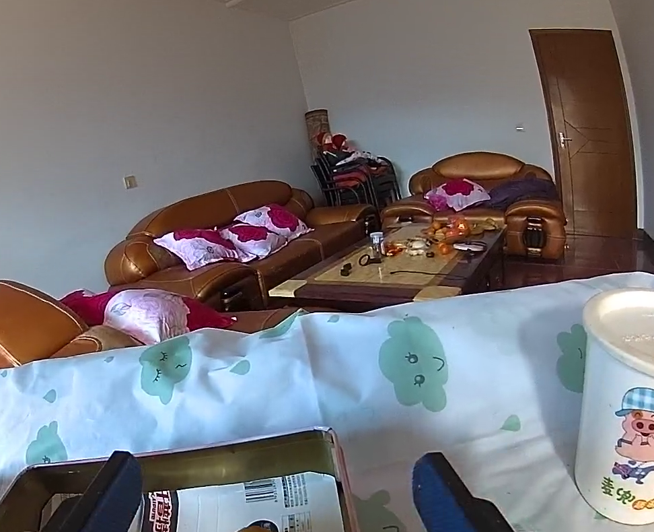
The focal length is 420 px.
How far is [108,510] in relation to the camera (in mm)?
72

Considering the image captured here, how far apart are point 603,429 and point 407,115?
14.425ft

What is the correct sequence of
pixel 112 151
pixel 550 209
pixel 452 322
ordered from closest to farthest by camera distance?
pixel 452 322, pixel 112 151, pixel 550 209

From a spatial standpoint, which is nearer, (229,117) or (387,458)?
(387,458)

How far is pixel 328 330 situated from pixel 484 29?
4420 millimetres

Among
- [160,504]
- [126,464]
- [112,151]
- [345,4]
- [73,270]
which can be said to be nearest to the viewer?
[126,464]

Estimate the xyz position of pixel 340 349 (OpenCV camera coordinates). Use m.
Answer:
(0.010, 0.055, 0.272)

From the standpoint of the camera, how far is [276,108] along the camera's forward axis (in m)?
4.14

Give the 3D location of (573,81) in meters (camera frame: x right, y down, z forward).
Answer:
(2.461, -1.945, 3.289)

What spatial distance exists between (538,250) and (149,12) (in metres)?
3.63

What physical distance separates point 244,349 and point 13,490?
0.617ft

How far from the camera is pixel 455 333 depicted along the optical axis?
0.27 m

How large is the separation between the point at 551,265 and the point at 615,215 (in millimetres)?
1410

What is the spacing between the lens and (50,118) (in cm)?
213.6

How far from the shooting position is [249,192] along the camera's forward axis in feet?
11.13

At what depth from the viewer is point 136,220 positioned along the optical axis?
2713 mm

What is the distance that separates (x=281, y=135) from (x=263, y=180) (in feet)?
2.13

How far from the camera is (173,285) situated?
6.657 feet

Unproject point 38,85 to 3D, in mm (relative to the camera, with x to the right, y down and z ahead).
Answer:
(-1787, -1302, 2035)

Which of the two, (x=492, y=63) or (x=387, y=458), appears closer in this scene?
(x=387, y=458)

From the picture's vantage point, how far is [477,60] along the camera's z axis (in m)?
3.67

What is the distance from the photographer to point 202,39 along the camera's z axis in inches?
129.89
